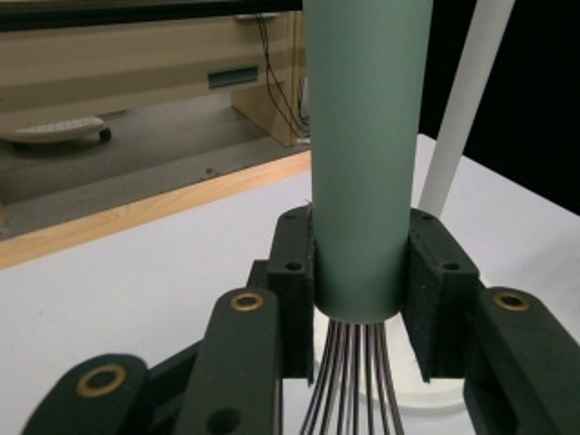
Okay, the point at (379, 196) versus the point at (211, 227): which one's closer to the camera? Should be the point at (379, 196).
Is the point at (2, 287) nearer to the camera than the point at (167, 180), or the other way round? The point at (2, 287), it seems.
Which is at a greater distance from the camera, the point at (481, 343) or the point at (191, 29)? My answer is the point at (191, 29).
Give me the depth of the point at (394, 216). Roughly 0.085 m from the viewpoint.
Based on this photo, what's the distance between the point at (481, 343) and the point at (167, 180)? Roughly 1.675 m.
